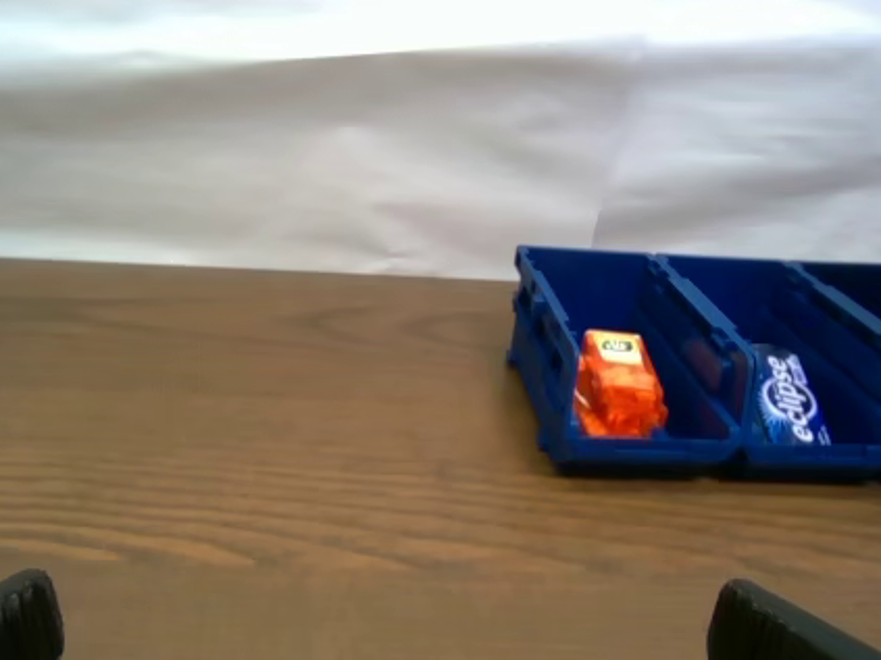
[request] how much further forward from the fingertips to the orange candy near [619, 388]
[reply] approximately 11.3 inches
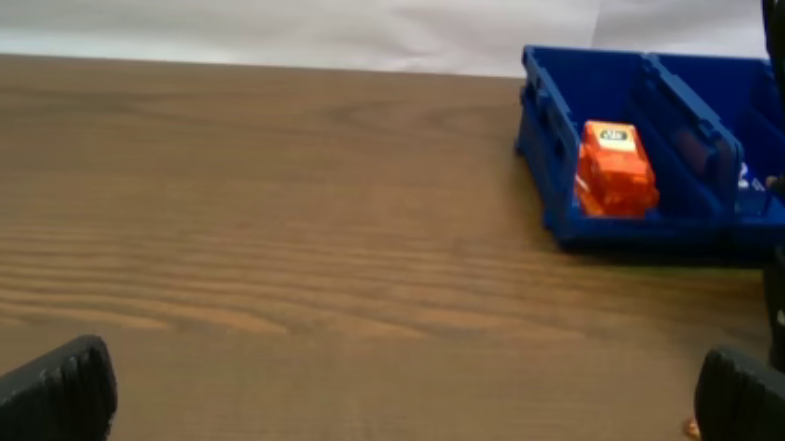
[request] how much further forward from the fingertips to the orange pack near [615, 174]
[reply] approximately 11.2 inches
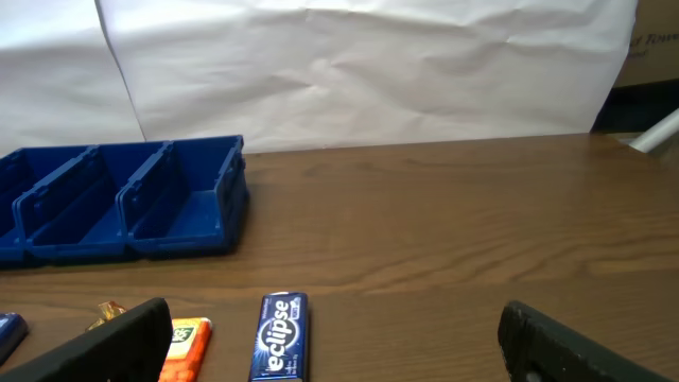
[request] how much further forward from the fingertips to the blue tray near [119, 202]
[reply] approximately 8.9 inches
